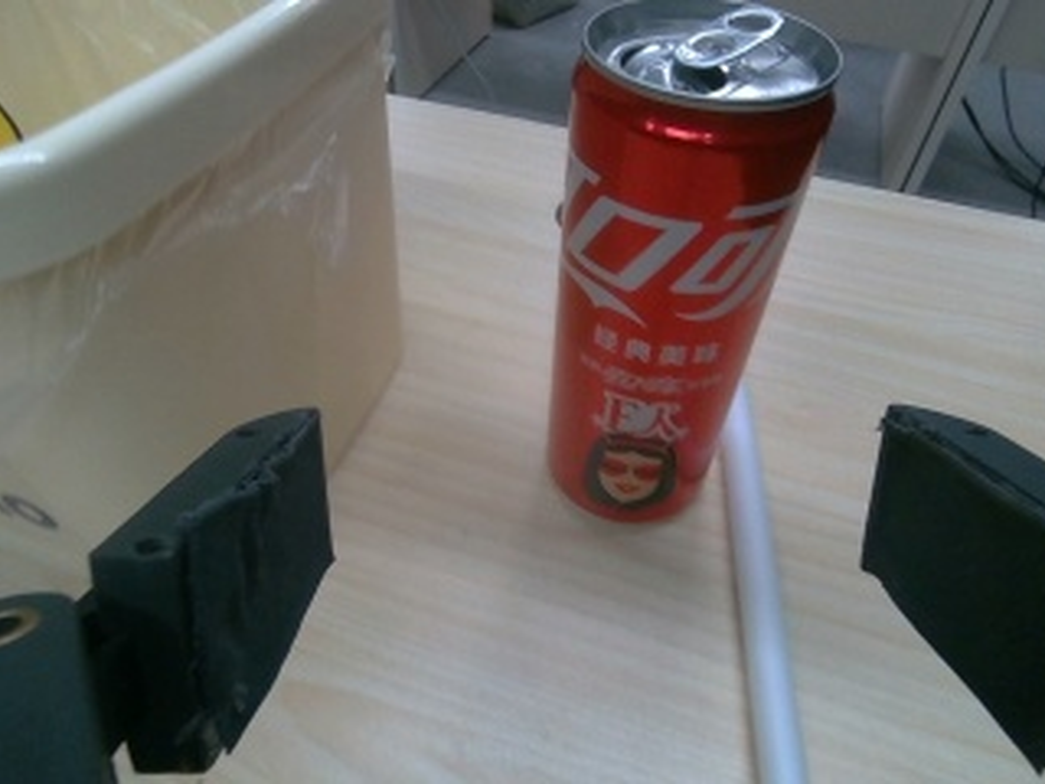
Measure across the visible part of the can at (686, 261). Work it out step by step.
Physical size: about 5.2 cm
Endpoints: (564, 231), (773, 284)
Size in the image = sqrt((773 - 564)^2 + (284 - 231)^2) = 216 px
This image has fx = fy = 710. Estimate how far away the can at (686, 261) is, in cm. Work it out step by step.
Depth = focal length * physical size / size in the image = 710 * 5.2 / 216 = 17.1 cm
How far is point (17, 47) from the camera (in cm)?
24.5
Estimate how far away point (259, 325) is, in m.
0.18
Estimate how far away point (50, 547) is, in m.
0.20
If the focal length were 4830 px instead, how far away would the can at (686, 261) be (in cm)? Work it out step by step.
Depth = focal length * physical size / size in the image = 4830 * 5.2 / 216 = 116.3 cm
